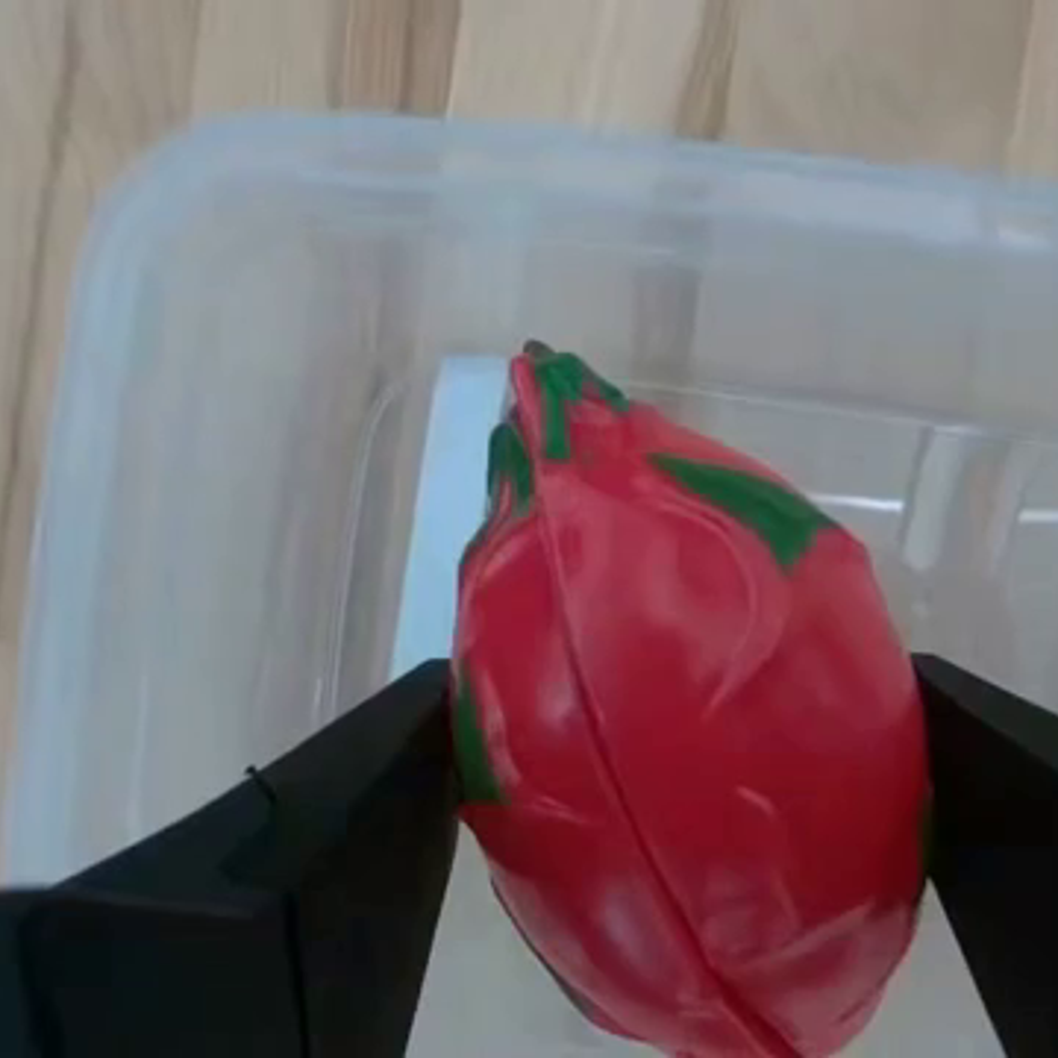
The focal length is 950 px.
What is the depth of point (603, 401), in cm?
9.3
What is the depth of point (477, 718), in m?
0.084
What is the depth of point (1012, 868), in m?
0.080
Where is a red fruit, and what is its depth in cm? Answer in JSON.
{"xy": [689, 706], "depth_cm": 7.7}
